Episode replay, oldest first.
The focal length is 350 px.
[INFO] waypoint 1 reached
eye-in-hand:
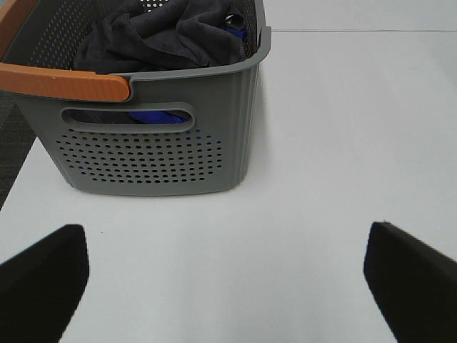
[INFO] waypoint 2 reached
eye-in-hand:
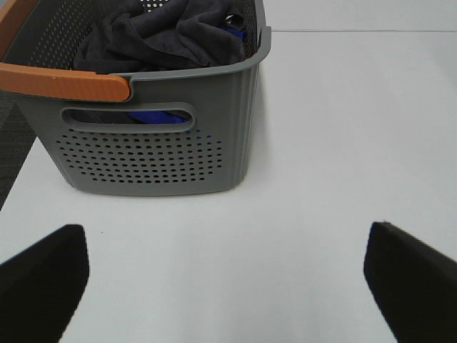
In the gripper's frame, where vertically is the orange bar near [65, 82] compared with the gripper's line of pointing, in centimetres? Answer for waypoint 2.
up by 2.6
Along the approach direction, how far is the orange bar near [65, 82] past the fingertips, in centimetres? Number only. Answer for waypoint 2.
18.9
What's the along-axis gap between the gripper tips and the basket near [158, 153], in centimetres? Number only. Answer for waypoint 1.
24.3
